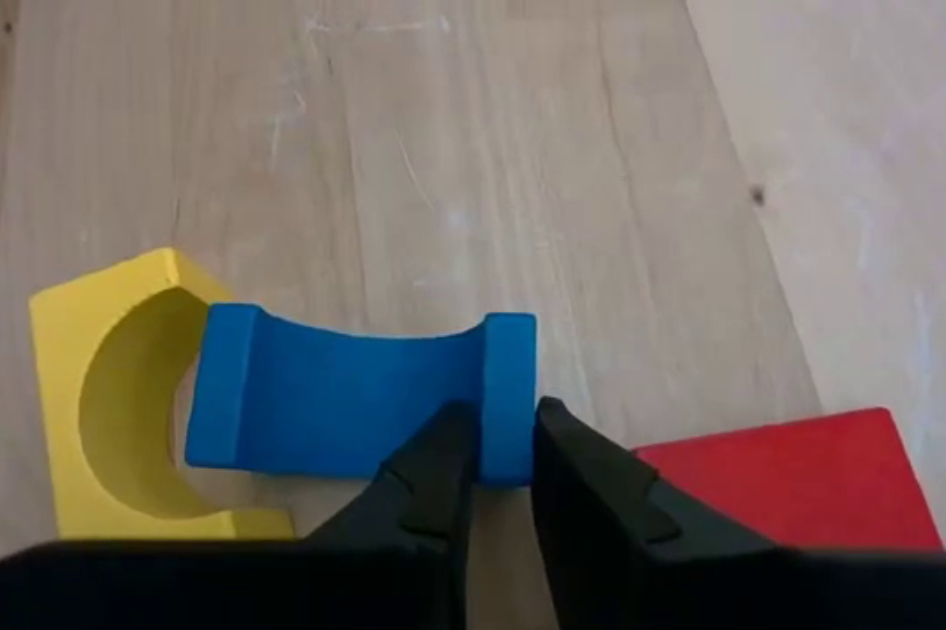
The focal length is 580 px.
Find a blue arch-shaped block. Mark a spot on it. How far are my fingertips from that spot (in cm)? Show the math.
Where the fingertips would meet: pixel (510, 419), depth ≈ 10.9 cm
Blue arch-shaped block: pixel (352, 400), depth ≈ 11.6 cm
Ahead = object depth - fingertip depth = 11.6 - 10.9 = 0.7 cm
Right of the fingertips ≈ -3.1 cm
Down from the fingertips ≈ -0.3 cm
Distance = sqrt(ahead^2 + right^2 + down^2) = sqrt(0.7^2 + (-3.1)^2 + (-0.3)^2) = 3.2 cm
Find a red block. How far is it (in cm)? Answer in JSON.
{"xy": [787, 480], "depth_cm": 11.4}
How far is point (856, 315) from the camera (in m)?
0.125
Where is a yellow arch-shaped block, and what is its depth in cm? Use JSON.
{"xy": [114, 409], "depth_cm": 11.0}
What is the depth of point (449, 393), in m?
0.115
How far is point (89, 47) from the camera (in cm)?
16.3
